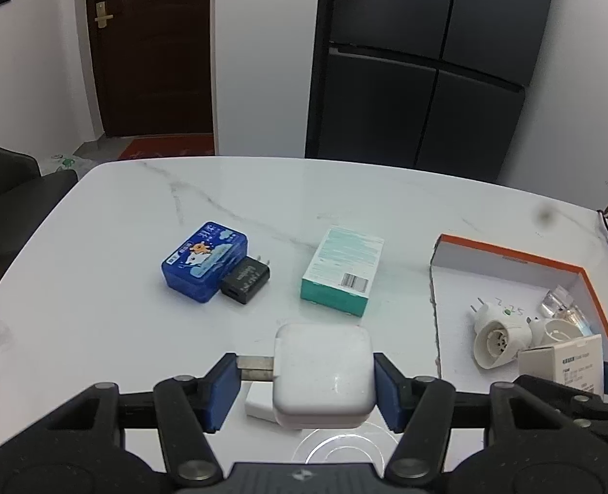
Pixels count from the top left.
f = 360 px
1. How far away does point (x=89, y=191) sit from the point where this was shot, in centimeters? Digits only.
51.8
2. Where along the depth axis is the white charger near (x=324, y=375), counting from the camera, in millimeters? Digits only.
129
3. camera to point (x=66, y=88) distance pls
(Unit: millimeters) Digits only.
1741
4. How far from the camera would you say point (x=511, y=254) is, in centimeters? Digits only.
40.4
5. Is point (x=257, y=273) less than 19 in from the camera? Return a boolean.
True
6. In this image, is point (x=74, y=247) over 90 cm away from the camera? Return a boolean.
False
